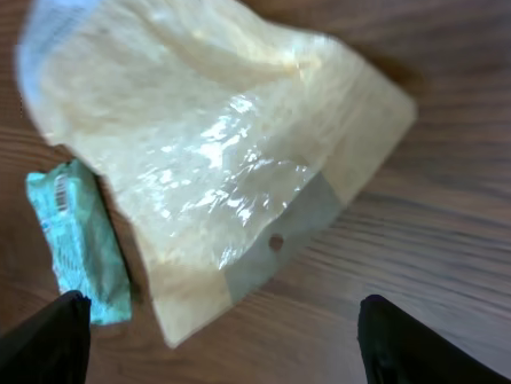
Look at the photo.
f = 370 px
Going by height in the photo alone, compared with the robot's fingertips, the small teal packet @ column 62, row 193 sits higher.
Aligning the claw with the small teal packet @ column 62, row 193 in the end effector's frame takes 121 mm left and 48 mm down.
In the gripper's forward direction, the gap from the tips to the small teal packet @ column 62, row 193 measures 159 mm.
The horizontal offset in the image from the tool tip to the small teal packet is 121 mm left.
